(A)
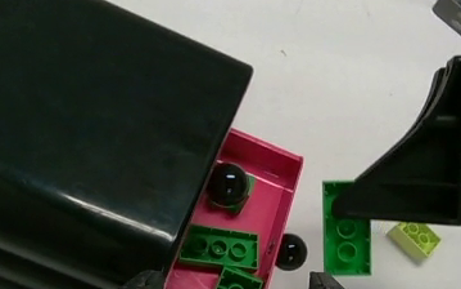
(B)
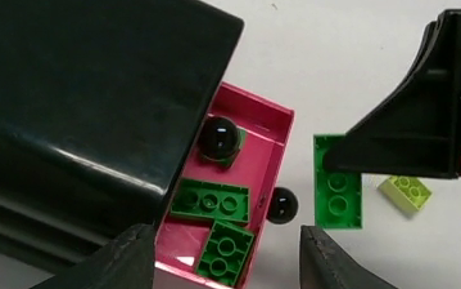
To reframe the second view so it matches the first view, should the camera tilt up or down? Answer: up
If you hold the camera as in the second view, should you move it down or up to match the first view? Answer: up
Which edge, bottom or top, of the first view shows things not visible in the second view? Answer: top
